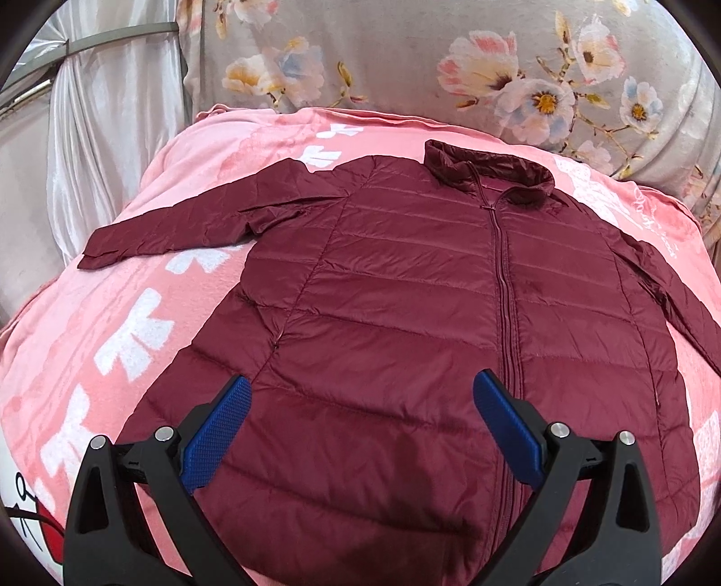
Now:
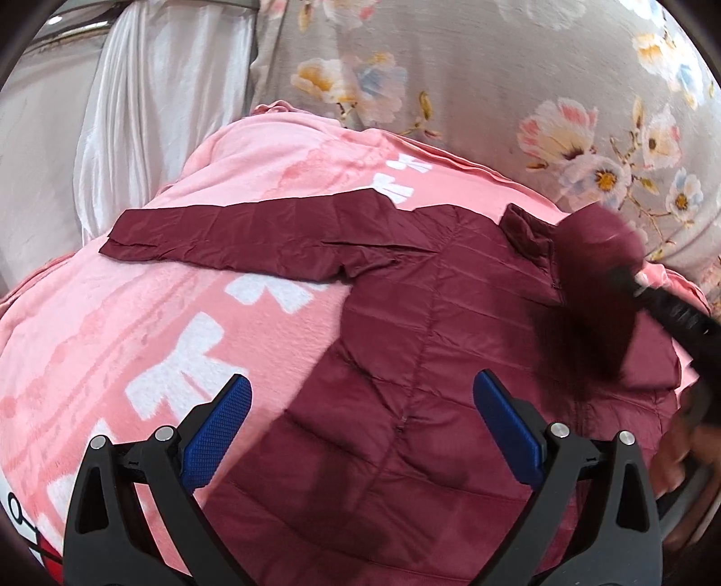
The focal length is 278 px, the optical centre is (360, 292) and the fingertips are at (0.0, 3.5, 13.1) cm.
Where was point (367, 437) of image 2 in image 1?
[244, 352]
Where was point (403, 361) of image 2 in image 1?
[287, 288]
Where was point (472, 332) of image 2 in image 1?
[366, 256]
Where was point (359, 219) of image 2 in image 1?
[273, 185]
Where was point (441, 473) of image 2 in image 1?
[308, 383]
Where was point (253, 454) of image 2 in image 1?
[162, 376]
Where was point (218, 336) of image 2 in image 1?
[158, 301]
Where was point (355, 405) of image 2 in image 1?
[239, 328]
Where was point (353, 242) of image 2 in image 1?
[264, 205]
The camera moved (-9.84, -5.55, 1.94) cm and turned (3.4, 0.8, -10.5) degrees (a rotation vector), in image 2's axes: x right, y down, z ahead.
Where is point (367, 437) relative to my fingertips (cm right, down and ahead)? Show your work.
In image 1: (244, 352)
Lens distortion: too large to triangulate
Estimated depth: about 16.4 cm
Right of the camera: about 0.5 cm
Down from the camera: about 9.4 cm
From the fingertips = (right, down, depth) - fingertips = (0.5, 9.4, 16.4) - (0.0, 3.5, 13.1) = (0.5, 5.9, 3.3) cm
Would closing now pinch that exact spot? no
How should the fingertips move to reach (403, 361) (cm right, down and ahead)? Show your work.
In image 1: (287, 288)
Lens distortion: small
Corrected for the turn = (287, 288) rotated by (-3.4, -0.8, 10.5) degrees = (283, 291)
Shift in x = 283 - 403 = -120 px
Pixels from centre = 283 - 360 = -77 px
Depth = (focal length * move right - pixels from centre * move ahead) / shift = (278 * (-9.84) - (-77) * 1.94) / (-120) = (-2735.52 - (-149.38)) / (-120) = -2586.14 / (-120) = 21.6 cm
Right of the camera: about 3.5 cm
Down from the camera: about 5.5 cm
From the fingertips = (right, down, depth) - fingertips = (3.5, 5.5, 21.6) - (0.0, 3.5, 13.1) = (3.5, 2.0, 8.5) cm
Would closing now pinch that exact spot? no
